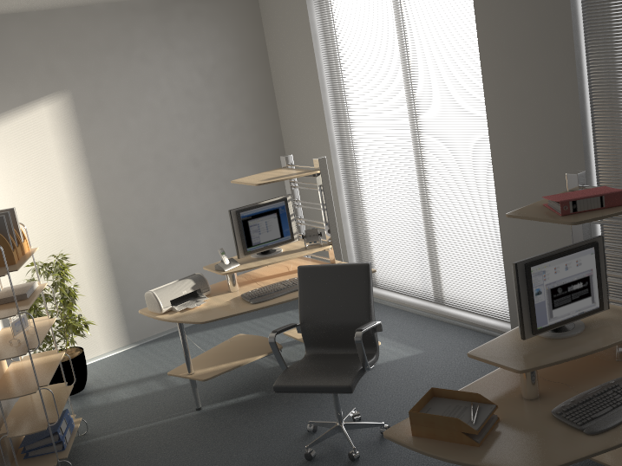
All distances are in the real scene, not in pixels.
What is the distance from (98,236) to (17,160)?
0.93 metres

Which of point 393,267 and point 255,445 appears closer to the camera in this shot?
point 255,445

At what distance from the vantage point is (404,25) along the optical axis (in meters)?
5.89

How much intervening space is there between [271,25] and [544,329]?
4747 mm

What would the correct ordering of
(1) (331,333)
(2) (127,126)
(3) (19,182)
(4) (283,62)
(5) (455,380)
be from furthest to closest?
(4) (283,62) > (2) (127,126) > (3) (19,182) > (5) (455,380) > (1) (331,333)

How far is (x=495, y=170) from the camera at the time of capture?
5.43 metres

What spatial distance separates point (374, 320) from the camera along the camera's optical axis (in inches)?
187

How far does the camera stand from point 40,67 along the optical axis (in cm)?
637

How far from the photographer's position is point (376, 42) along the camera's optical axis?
6.22m

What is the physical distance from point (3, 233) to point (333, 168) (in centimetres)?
316

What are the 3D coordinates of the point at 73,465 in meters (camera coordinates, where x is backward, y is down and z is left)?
(-5.13, 1.50, 1.53)

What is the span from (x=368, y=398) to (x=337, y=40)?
326 centimetres

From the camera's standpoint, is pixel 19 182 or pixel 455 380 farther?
pixel 19 182

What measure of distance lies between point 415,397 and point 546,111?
6.86ft

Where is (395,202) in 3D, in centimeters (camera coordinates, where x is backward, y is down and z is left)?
(-660, -27, -73)

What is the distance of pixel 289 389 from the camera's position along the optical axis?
14.6 ft

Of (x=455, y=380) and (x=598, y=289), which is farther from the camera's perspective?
(x=455, y=380)

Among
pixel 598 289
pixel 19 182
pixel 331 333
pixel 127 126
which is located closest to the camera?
pixel 598 289

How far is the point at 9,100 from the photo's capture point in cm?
627

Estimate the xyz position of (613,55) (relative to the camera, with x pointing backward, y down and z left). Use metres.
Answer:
(-4.47, -1.07, -1.81)

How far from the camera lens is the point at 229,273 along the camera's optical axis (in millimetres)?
5642

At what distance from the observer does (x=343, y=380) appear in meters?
4.36

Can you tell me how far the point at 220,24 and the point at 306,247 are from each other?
2.57 m
